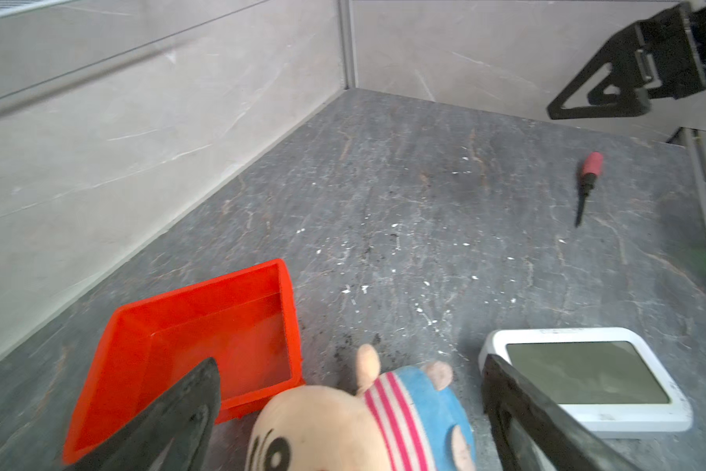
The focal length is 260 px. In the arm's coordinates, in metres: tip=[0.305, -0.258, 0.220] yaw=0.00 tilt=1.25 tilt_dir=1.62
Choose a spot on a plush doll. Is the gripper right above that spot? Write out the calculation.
Plush doll: at (400, 428)
Spot straight below the gripper: (376, 441)
Gap right in the picture ≈ 0.018 m
Gap up in the picture ≈ 0.006 m
Picture right, in the arm's axes = (cos(yaw), sin(yaw)) = (cos(0.00), sin(0.00)) = (1.000, 0.000)
Picture up, in the arm's axes = (-sin(yaw), cos(yaw)) = (0.000, 1.000)
Move = gap right × picture right + gap up × picture up = 0.018 × (1.000, 0.000) + 0.006 × (0.000, 1.000) = (0.018, 0.006) m
New position = tip + move = (0.305, -0.258) + (0.018, 0.006) = (0.323, -0.252) m
Length of the move = √(0.018² + 0.006²) = 0.019 m
Lined up (within 0.02 m)? 0.019 < 0.02, so yes
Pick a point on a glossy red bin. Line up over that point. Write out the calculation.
Glossy red bin: at (227, 318)
Spot straight below the gripper: (376, 441)
Gap right in the picture ≈ -0.184 m
Gap up in the picture ≈ 0.130 m
Picture right, in the arm's axes = (cos(yaw), sin(yaw)) = (cos(0.00), sin(0.00)) = (1.000, 0.000)
Picture up, in the arm's axes = (-sin(yaw), cos(yaw)) = (0.000, 1.000)
Move = gap right × picture right + gap up × picture up = -0.184 × (1.000, 0.000) + 0.130 × (0.000, 1.000) = (-0.184, 0.130) m
New position = tip + move = (0.305, -0.258) + (-0.184, 0.130) = (0.121, -0.128) m
Length of the move = √((-0.184)² + 0.130²) = 0.225 m
Lined up to begin with (within 0.02 m)? 0.225 ≥ 0.02, so no
